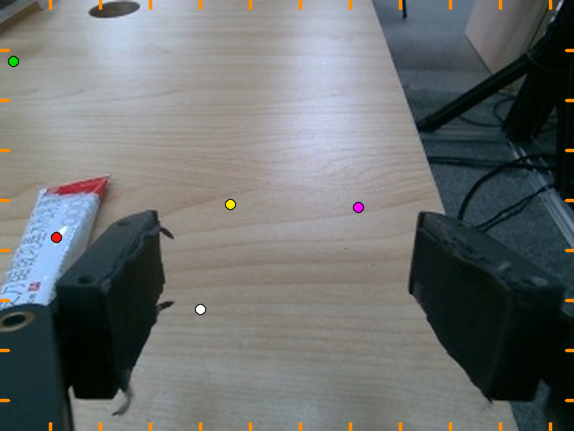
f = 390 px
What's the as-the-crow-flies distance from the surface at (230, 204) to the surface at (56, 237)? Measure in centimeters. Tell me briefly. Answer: Roughly 7.3 centimeters in a straight line.
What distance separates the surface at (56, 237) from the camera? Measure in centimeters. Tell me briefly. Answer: It's about 14.6 centimeters away.
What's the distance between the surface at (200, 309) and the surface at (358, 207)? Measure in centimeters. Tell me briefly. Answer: approx 8.3 centimeters
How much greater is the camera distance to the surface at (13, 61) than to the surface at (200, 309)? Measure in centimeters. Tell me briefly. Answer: The gap is 14.5 centimeters.
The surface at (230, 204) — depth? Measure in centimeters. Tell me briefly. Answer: I'd say 17.8 centimeters.
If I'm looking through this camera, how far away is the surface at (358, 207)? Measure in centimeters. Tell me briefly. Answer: Looks like 17.8 centimeters.
